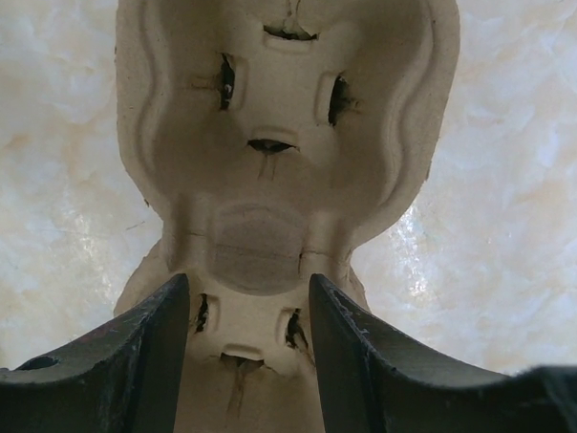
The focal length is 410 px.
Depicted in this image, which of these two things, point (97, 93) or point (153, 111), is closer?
point (153, 111)

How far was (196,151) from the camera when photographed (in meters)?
0.16

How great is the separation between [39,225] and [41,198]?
0.054 ft

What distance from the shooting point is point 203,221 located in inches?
5.89

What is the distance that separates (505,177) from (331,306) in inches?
6.42

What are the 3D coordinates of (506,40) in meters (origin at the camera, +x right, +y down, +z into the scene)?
(0.105, -0.085, 0.207)

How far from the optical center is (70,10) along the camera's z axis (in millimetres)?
198

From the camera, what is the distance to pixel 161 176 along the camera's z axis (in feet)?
0.47

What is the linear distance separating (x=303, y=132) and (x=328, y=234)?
0.05 m

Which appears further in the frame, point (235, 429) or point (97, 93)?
point (97, 93)

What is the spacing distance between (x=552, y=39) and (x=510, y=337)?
0.544 ft

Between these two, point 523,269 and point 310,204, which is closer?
point 310,204

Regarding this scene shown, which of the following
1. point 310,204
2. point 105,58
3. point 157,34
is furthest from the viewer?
point 105,58

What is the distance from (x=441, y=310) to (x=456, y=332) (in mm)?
18

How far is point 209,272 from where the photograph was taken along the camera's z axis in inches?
6.13

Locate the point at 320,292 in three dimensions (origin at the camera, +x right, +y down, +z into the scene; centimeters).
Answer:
(0.9, 2.3, 12.3)

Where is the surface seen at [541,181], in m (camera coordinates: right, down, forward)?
(0.134, -0.019, 0.228)

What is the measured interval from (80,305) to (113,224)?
0.06 m

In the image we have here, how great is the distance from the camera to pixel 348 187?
16.0cm

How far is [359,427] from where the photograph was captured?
0.08 m

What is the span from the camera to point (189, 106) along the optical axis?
0.15 m

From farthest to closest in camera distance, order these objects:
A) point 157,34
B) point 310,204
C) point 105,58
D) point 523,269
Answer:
point 523,269, point 105,58, point 310,204, point 157,34

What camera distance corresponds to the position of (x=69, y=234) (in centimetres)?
23.2
